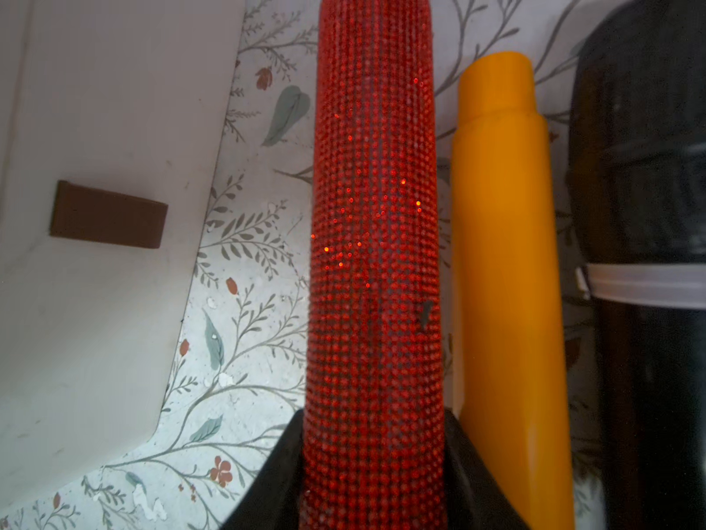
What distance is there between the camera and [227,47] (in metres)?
0.166

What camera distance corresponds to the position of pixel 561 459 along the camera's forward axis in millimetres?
81

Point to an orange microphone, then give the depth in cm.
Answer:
(504, 276), 8.4 cm

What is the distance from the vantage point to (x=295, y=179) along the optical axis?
0.152 metres

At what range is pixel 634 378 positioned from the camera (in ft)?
0.234

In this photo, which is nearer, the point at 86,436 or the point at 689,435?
the point at 689,435

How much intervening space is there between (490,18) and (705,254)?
0.357 feet

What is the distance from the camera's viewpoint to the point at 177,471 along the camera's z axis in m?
0.183

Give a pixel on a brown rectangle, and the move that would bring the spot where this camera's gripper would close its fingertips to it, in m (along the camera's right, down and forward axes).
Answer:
(108, 214), offset (-0.111, -0.069, 0.038)

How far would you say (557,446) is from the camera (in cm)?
8.0

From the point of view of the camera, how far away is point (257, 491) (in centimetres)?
6.7

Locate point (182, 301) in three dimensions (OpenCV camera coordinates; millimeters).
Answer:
(-99, 20, 181)

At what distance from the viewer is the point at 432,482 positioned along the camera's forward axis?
0.069 meters

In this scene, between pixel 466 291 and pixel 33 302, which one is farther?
pixel 33 302

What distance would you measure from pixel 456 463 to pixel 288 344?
3.92 inches

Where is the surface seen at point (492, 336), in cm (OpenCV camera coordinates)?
(4.1, 1.9, 8.5)

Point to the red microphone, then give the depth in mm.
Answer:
(372,207), 75 mm

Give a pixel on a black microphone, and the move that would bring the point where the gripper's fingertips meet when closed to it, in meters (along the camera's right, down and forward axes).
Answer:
(686,367), offset (0.070, -0.027, -0.032)

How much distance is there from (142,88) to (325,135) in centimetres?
10.6

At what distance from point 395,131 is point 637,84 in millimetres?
58

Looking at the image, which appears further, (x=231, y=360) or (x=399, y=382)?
(x=231, y=360)
